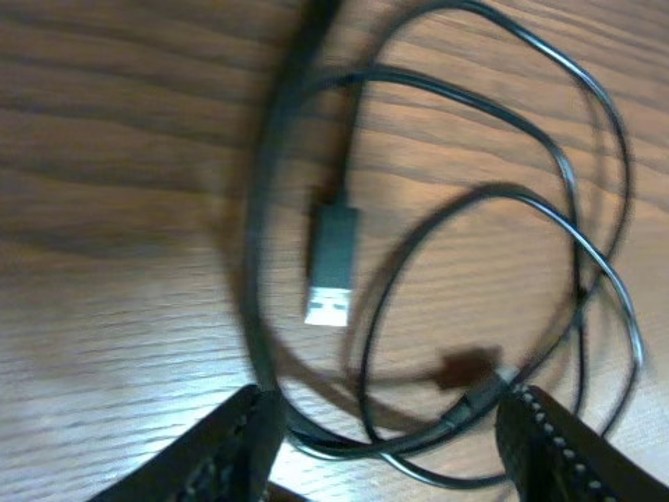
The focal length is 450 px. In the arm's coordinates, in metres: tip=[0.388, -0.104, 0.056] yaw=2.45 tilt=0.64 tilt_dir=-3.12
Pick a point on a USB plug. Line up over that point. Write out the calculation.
USB plug: pixel (332, 244)
Spot straight below the gripper: (295, 343)
Error right in the image ≈ 0.010 m
Error up in the image ≈ 0.033 m
Image right, in the arm's axes = (cos(yaw), sin(yaw)) = (cos(2.45), sin(2.45)) = (-0.770, 0.638)
Image up, in the arm's axes = (-sin(yaw), cos(yaw)) = (-0.638, -0.770)
Move = error right × image right + error up × image up = 0.010 × (-0.770, 0.638) + 0.033 × (-0.638, -0.770) = (-0.029, -0.019) m
Target = tip + move = (0.388, -0.104) + (-0.029, -0.019) = (0.359, -0.123) m
Length of the move = √((-0.029)² + (-0.019)²) = 0.035 m
Lined up before the move (within 0.02 m)? 0.035 ≥ 0.02, so no
